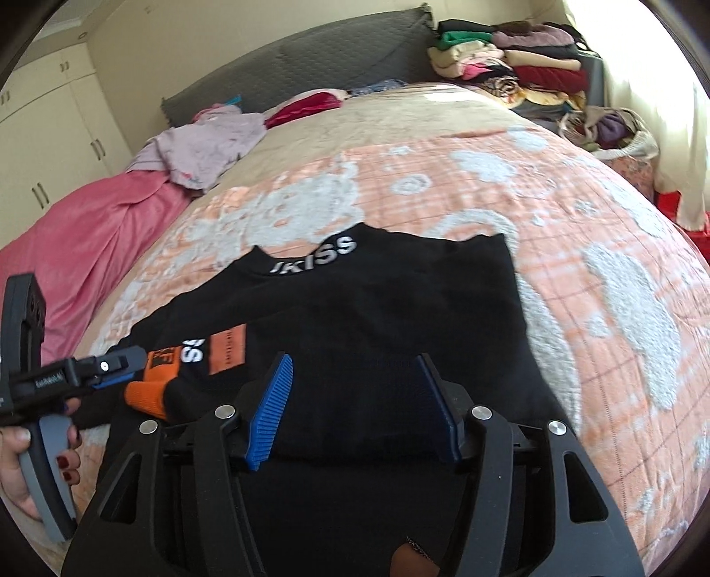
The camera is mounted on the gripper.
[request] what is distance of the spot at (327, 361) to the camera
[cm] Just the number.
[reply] 19.6
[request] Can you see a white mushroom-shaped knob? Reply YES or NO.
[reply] NO.
